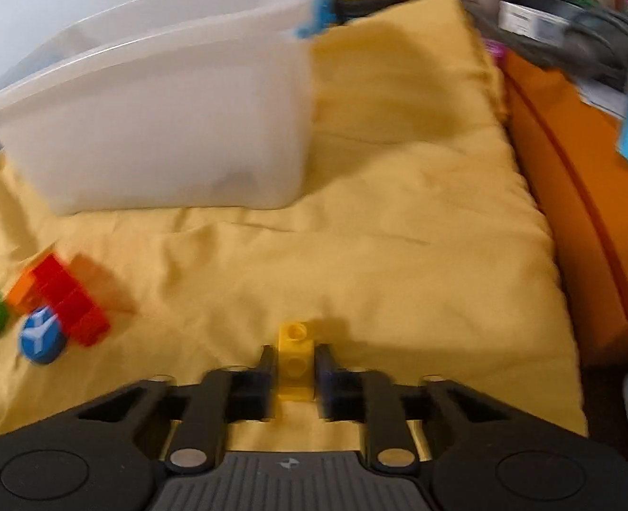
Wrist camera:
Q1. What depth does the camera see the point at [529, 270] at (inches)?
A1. about 6.9 in

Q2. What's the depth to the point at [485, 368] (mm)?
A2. about 148 mm

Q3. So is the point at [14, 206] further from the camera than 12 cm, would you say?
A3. yes

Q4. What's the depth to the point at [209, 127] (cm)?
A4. about 19.1 cm

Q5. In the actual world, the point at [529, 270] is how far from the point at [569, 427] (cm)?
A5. about 9.0 cm

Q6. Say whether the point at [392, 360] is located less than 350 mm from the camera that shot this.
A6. yes

